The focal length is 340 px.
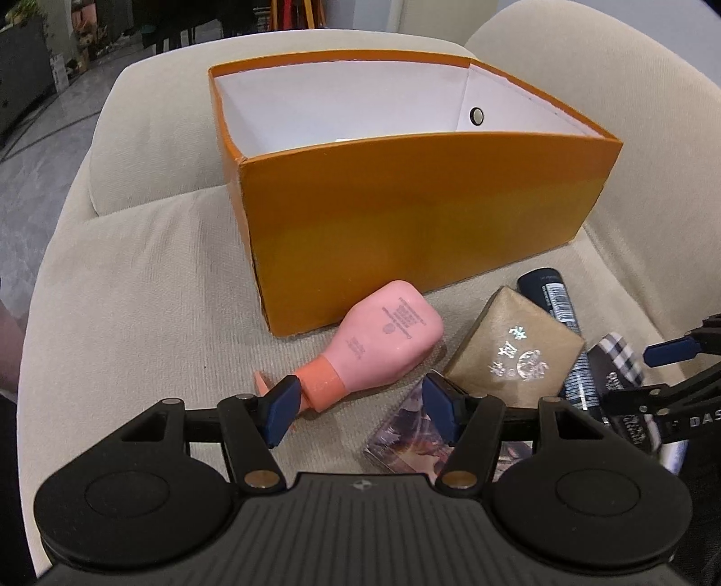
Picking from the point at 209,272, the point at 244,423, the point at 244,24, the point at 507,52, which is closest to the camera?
the point at 244,423

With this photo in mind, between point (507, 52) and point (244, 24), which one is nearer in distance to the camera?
point (507, 52)

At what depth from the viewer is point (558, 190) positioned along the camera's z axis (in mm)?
197

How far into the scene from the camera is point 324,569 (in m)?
0.038

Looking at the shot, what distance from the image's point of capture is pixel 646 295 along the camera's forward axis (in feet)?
0.894

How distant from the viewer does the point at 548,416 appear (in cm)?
8.1

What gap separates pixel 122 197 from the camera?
0.920 ft

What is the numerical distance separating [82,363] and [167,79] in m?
0.341

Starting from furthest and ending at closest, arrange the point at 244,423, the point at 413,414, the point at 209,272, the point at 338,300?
the point at 209,272 → the point at 338,300 → the point at 413,414 → the point at 244,423

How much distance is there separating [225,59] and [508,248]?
39.6 centimetres

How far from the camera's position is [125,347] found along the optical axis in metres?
0.175

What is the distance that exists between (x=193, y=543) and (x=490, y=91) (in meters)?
0.407

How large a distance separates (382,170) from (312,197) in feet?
0.100

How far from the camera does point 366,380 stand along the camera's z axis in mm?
163

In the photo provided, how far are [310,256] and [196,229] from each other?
142 millimetres

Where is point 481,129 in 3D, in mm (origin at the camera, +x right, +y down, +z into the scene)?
(135, -198, 333)

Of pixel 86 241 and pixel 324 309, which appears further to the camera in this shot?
pixel 86 241

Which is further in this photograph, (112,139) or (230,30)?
(230,30)

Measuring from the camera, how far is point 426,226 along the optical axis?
0.168 m

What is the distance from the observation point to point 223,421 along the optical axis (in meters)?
0.084

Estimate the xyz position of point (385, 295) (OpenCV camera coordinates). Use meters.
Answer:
(0.011, -0.004, 0.169)

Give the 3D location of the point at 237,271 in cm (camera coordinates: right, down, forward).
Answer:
(-8.5, -2.1, 21.5)

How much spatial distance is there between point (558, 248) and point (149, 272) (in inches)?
13.45
